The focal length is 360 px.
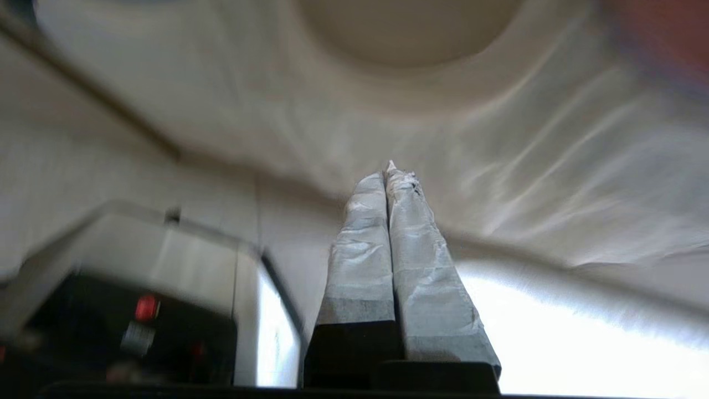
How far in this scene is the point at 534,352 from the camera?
69.1cm

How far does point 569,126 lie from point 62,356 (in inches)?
25.98

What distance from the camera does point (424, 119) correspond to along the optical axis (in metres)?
0.307

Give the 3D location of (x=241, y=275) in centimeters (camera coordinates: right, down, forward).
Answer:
(-16.2, 10.3, 49.9)

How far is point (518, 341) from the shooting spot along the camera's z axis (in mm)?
696

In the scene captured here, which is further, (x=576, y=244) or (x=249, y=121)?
(x=576, y=244)

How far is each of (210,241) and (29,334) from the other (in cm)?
26.5

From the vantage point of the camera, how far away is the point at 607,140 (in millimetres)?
311

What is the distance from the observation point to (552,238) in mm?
450

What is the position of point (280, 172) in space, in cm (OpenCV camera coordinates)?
(-11.8, -4.5, 55.1)

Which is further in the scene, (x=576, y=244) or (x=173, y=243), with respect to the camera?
(x=173, y=243)

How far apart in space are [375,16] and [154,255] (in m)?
0.436

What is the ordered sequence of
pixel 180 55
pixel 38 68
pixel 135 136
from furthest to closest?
pixel 135 136, pixel 38 68, pixel 180 55

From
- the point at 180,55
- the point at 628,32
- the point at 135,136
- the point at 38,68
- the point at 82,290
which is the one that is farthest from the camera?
the point at 135,136

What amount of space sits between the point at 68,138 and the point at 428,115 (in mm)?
894

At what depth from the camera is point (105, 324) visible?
49.1 cm

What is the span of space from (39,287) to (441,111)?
1.939 ft

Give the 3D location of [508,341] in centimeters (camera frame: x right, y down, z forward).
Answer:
(29.5, 27.3, 69.7)

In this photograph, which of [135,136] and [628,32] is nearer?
[628,32]

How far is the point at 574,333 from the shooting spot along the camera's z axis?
0.697 metres

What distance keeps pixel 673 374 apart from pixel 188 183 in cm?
105.6

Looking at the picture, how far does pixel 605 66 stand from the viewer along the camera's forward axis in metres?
0.304

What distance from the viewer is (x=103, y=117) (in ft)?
1.767
